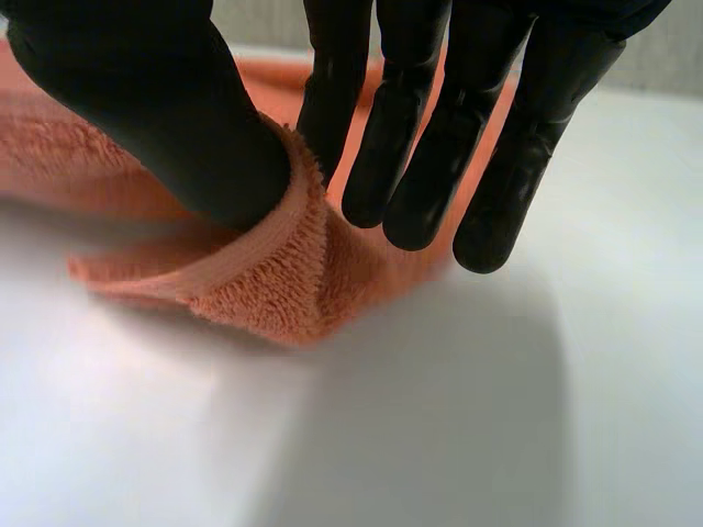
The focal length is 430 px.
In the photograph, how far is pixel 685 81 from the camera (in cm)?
57.2

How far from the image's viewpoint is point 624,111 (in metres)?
0.559

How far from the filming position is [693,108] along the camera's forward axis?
56.6 cm

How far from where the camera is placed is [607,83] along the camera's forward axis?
598 millimetres

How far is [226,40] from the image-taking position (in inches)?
28.21

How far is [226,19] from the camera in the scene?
27.51 inches

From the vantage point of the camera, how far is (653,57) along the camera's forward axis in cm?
57.0

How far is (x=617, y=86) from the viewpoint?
0.597 m

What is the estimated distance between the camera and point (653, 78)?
58.1 centimetres
